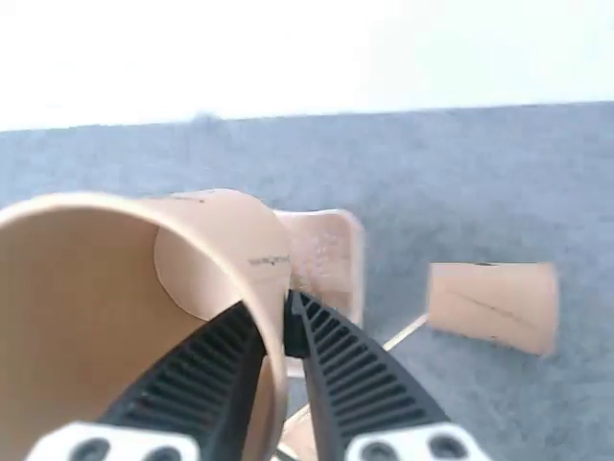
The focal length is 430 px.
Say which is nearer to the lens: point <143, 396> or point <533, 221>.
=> point <143, 396>
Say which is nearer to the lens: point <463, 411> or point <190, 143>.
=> point <463, 411>
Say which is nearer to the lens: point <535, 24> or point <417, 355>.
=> point <417, 355>
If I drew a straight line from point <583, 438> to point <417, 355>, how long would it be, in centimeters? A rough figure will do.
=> around 13 cm
